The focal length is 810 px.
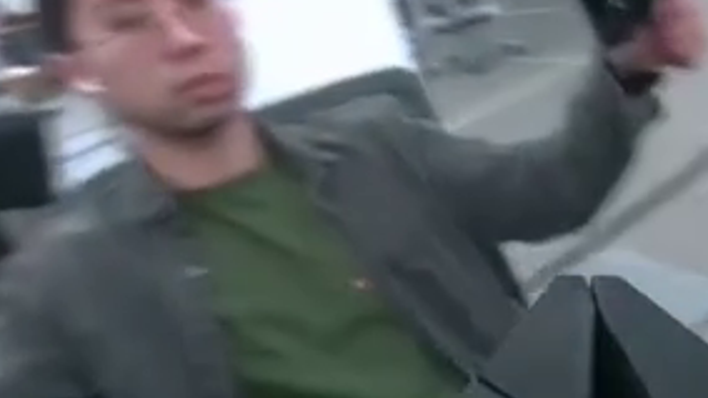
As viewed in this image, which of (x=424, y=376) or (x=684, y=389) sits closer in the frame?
(x=684, y=389)

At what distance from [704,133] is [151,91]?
2.85m

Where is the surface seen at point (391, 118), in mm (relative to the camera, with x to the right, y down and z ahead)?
(40, -81, 832)

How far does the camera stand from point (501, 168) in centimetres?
82.9

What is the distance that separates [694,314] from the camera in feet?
2.66

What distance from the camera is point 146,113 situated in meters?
0.79

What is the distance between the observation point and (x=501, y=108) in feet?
14.78

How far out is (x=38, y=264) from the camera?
78.2 centimetres

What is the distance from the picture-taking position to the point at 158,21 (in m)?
0.75

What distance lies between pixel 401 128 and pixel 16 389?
0.40 meters

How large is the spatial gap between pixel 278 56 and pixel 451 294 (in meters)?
1.92

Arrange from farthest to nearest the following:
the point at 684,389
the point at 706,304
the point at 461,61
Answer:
1. the point at 461,61
2. the point at 706,304
3. the point at 684,389

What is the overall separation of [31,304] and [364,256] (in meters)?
0.29

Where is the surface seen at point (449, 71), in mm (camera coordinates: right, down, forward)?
(662, -879, 5586)

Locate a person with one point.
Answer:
(266,289)

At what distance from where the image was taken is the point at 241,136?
2.677ft

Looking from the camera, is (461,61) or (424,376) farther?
(461,61)

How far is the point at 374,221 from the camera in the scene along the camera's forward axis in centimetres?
80.6
